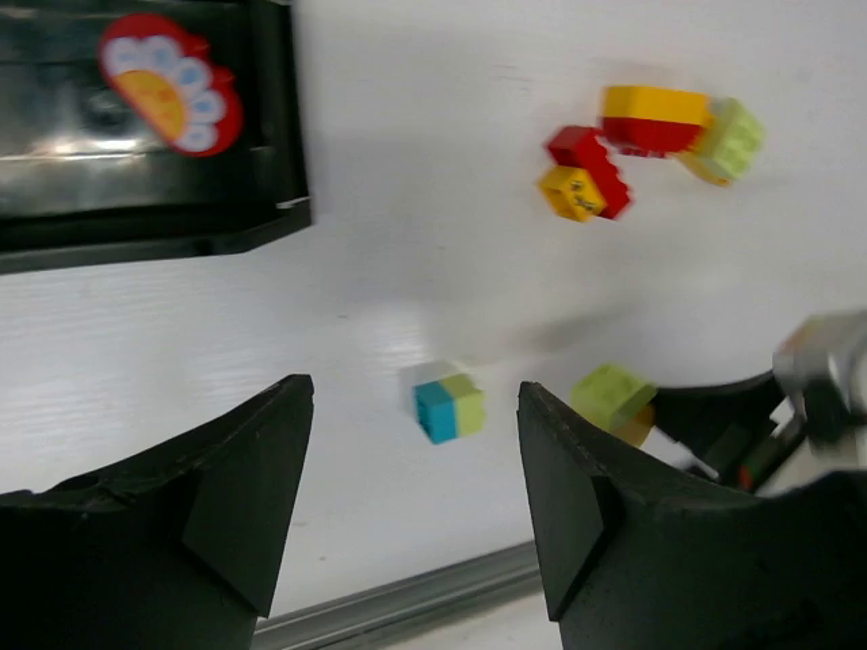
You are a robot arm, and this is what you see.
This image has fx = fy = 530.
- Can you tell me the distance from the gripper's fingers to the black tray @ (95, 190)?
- 220 mm
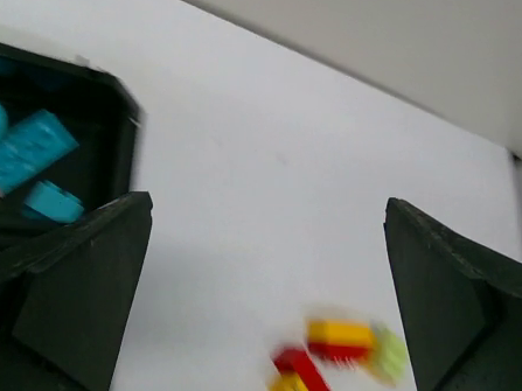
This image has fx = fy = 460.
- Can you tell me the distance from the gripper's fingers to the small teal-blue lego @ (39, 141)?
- 265 mm
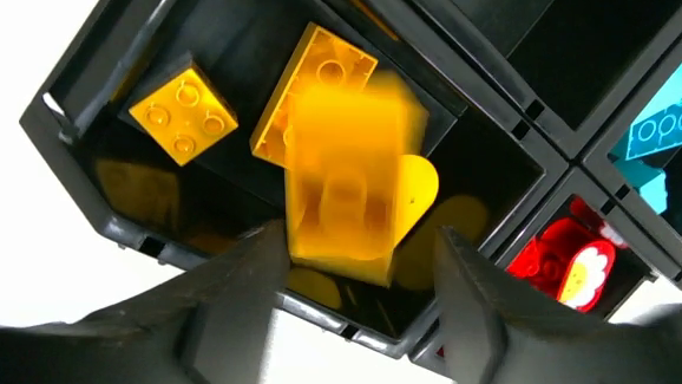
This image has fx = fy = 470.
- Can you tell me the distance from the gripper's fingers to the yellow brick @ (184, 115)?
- 101 mm
